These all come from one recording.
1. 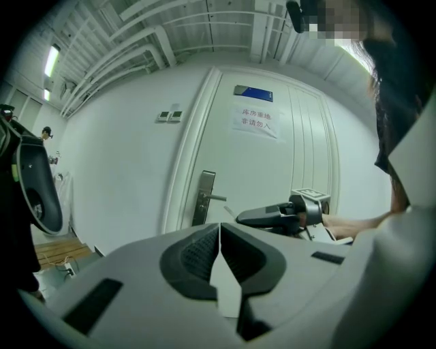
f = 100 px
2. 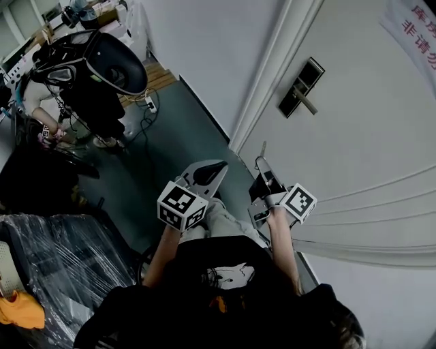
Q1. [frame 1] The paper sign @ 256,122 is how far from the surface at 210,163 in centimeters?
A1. About 36.4 cm

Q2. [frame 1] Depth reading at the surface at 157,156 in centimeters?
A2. About 56.9 cm

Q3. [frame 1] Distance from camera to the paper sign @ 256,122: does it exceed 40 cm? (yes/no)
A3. Yes

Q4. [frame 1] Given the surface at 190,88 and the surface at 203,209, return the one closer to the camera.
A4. The surface at 203,209

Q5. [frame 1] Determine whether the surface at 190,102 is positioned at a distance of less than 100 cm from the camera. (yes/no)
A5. Yes

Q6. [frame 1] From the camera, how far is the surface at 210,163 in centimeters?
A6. About 53.4 cm

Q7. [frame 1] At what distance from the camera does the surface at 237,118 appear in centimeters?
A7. About 55.9 cm

